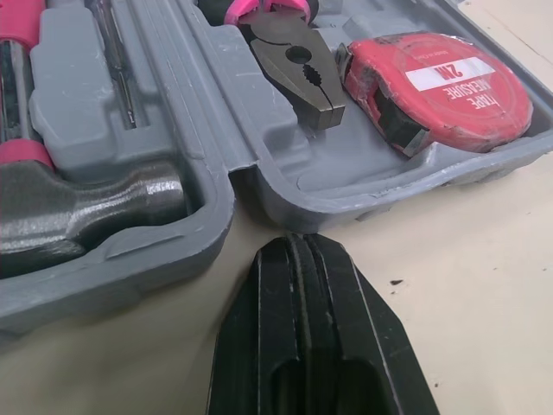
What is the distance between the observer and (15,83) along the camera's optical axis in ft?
0.307

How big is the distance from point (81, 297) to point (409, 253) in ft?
0.272

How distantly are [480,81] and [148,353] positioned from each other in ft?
0.451

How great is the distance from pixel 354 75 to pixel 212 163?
0.073 metres

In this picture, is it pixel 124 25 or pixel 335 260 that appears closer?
pixel 335 260

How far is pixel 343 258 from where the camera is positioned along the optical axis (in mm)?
80

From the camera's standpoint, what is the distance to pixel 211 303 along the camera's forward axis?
87 mm

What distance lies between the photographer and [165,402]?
7.6cm

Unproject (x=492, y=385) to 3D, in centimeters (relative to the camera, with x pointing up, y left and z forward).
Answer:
(-4.3, -5.2, 8.2)

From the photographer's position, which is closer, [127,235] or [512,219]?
[127,235]

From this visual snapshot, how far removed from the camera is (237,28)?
4.76 inches

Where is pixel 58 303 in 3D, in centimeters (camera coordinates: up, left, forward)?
(-1.8, 4.1, 6.4)

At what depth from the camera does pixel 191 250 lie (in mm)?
70

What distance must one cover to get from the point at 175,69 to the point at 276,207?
0.181 feet

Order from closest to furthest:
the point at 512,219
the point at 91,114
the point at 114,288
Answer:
the point at 114,288
the point at 91,114
the point at 512,219

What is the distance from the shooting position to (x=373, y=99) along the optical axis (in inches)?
4.76

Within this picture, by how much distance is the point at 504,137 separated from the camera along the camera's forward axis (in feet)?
0.364
